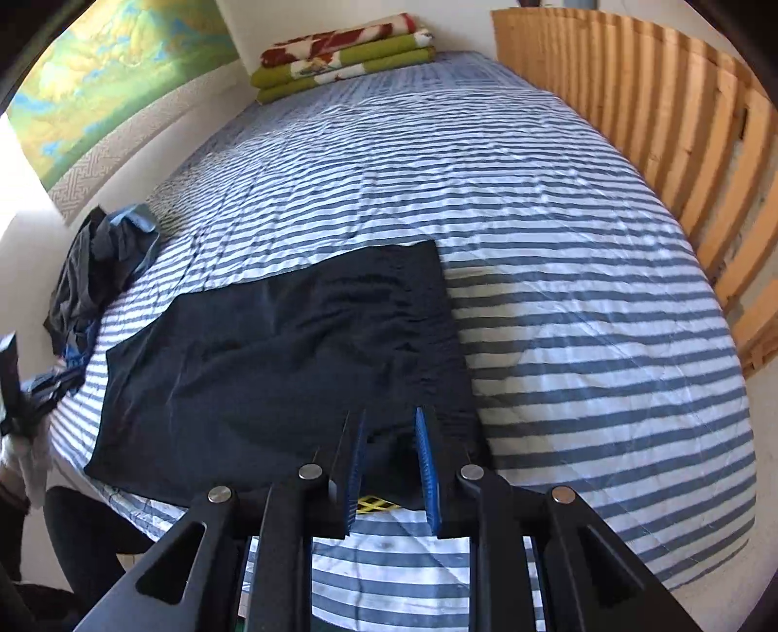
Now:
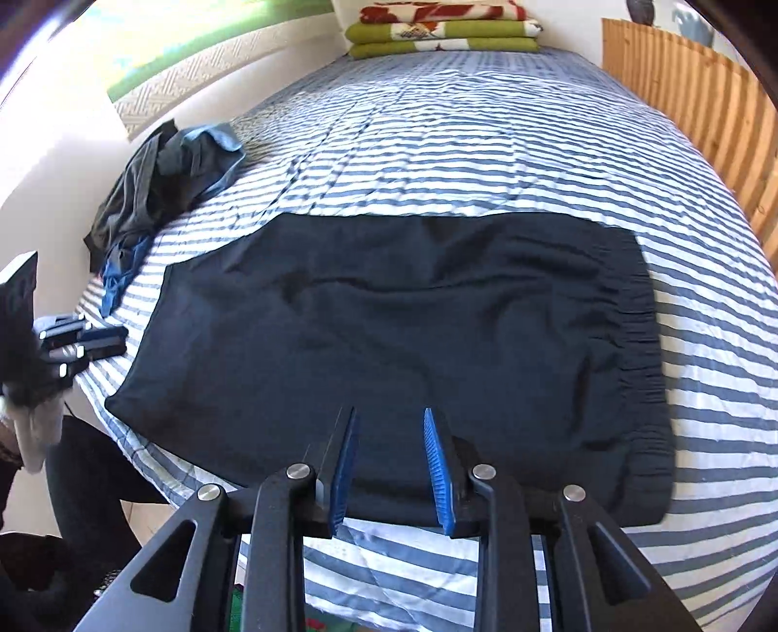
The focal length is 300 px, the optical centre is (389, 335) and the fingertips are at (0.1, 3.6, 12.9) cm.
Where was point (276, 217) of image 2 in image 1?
[176, 297]
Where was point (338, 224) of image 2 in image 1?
[216, 296]
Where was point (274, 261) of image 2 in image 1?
[177, 335]
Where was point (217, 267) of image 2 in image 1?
[139, 348]
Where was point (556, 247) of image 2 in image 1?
[362, 277]
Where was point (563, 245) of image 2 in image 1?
[367, 274]
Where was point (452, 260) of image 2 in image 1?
[287, 310]
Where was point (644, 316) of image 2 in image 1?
[438, 318]
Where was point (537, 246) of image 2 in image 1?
[348, 281]
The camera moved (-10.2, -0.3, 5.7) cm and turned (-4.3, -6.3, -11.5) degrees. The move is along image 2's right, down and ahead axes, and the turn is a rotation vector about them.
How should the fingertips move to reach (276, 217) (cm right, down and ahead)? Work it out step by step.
Same point in image 1: (176, 297)
Lens distortion: too large to triangulate
Depth by eye ≈ 28.9 cm
Right of the camera ≈ -12.2 cm
Down from the camera ≈ -12.7 cm
Offset = (right, down, depth) - fingertips = (-12.2, -12.7, 28.9) - (0.1, 3.6, 12.9) = (-12.3, -16.3, 16.0) cm
Between the fingers? no
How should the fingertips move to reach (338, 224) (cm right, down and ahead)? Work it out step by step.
Same point in image 1: (216, 296)
Lens distortion: too large to triangulate
Depth by eye ≈ 26.3 cm
Right of the camera ≈ -4.8 cm
Down from the camera ≈ -10.3 cm
Offset = (right, down, depth) - fingertips = (-4.8, -10.3, 26.3) - (0.1, 3.6, 12.9) = (-4.9, -13.9, 13.4) cm
Between the fingers? no
